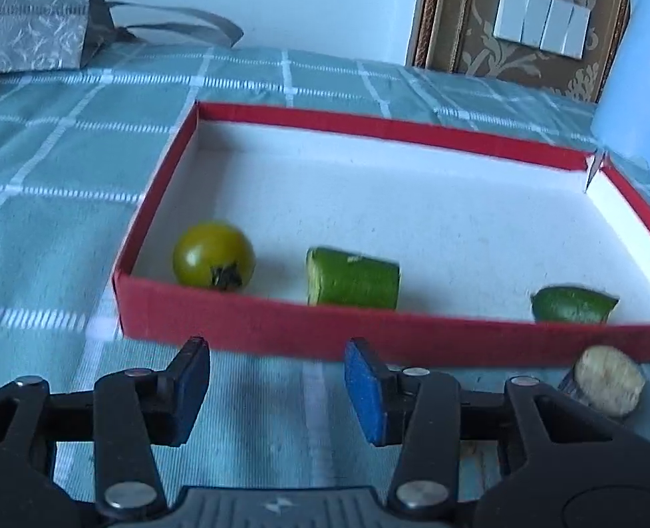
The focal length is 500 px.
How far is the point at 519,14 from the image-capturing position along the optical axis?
0.651 metres

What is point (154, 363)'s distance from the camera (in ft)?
0.603

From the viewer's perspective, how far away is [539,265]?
277mm

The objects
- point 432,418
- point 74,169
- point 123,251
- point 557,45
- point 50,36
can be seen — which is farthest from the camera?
point 557,45

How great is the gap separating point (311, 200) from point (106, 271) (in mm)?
125

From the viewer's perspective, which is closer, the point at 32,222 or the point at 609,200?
the point at 32,222

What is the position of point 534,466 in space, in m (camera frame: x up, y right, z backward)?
(-0.031, 0.032, -0.067)

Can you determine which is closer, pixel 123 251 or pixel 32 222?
pixel 123 251

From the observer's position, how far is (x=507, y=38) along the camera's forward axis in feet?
2.209

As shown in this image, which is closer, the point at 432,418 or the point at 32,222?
the point at 432,418

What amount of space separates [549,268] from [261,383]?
0.188m

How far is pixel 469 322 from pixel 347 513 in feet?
0.435

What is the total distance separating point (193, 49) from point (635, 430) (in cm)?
55.9

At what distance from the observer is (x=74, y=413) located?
86 mm

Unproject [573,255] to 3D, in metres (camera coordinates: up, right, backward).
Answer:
(0.003, 0.160, -0.292)

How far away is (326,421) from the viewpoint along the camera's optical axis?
0.579 feet

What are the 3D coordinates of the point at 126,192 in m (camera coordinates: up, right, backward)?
(0.041, -0.117, -0.276)

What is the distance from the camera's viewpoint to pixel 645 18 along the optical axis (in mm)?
431

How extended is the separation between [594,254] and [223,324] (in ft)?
0.814

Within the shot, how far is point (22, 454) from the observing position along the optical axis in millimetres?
64

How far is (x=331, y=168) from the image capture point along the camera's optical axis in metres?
0.323

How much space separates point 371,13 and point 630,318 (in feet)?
1.895

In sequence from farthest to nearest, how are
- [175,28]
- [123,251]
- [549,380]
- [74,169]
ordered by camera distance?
[175,28]
[74,169]
[549,380]
[123,251]
